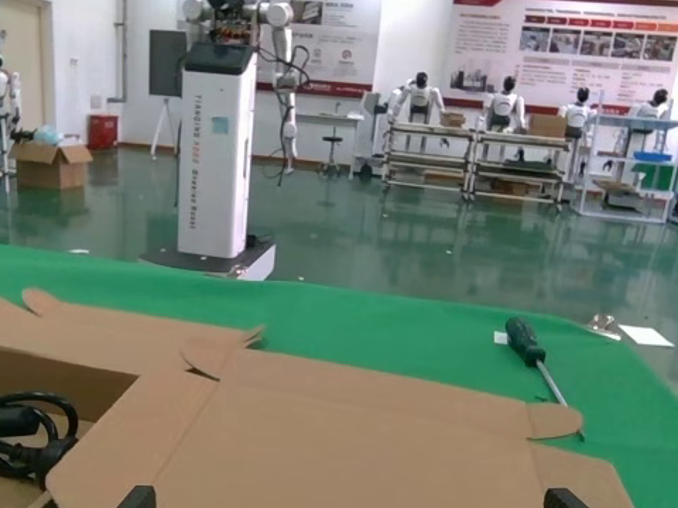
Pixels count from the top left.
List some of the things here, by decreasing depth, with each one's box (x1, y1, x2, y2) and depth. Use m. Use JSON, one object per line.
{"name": "red box", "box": [88, 116, 119, 150], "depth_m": 7.111}
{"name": "brown cardboard box", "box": [441, 111, 466, 127], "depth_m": 6.135}
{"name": "white humanoid robot", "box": [387, 72, 444, 151], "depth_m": 6.078}
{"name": "white humanoid robot", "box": [484, 76, 527, 133], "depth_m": 5.976}
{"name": "brown cardboard box", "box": [528, 114, 566, 138], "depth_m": 5.868}
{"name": "white humanoid robot", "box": [558, 87, 596, 178], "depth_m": 5.722}
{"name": "brown cardboard box", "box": [11, 143, 92, 189], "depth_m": 5.290}
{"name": "green screwdriver", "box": [506, 318, 568, 406], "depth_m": 0.656}

